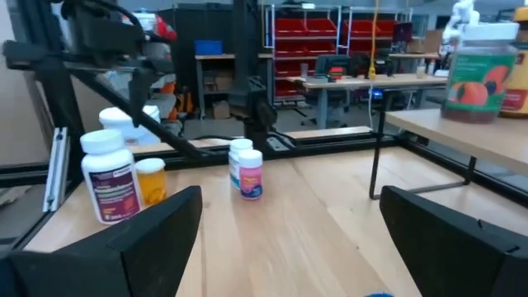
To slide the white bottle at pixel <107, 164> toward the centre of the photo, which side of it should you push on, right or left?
left
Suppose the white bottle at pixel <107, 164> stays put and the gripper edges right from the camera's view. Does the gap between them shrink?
no
